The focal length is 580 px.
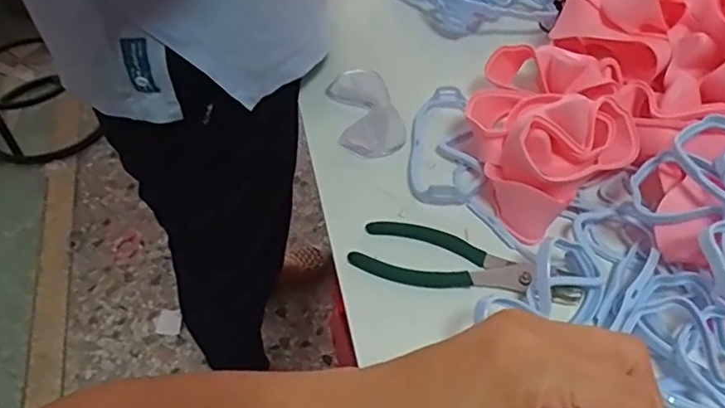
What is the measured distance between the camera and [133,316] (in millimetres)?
1426

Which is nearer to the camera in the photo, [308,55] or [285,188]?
[308,55]

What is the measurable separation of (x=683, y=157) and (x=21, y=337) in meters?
1.439

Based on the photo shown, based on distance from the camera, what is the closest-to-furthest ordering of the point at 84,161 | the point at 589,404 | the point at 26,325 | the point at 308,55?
the point at 589,404 → the point at 308,55 → the point at 26,325 → the point at 84,161

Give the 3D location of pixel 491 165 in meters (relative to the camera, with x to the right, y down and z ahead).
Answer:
(0.126, -0.038, 0.562)

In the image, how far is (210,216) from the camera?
74.2 cm

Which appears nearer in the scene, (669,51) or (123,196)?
(669,51)

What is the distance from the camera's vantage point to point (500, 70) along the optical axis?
0.647m

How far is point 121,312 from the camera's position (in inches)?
56.22

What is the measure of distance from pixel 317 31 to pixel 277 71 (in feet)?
0.228

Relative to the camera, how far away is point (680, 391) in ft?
1.455

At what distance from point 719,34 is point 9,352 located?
1483 mm

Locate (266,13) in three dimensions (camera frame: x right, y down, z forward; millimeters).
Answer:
(-97, -193, 591)

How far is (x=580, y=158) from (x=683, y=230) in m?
0.110

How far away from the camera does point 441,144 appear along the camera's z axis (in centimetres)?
62.0

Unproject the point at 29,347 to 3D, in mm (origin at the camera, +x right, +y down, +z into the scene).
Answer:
(-752, 324, 1390)

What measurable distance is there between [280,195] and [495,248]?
0.328 meters

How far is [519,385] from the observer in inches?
7.55

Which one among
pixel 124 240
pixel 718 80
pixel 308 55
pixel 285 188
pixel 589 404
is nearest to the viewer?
pixel 589 404

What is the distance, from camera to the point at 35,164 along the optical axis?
1.762 metres

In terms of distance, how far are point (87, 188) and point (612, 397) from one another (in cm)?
180.2

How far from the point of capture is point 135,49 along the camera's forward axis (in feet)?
1.816

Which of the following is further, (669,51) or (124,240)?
(124,240)
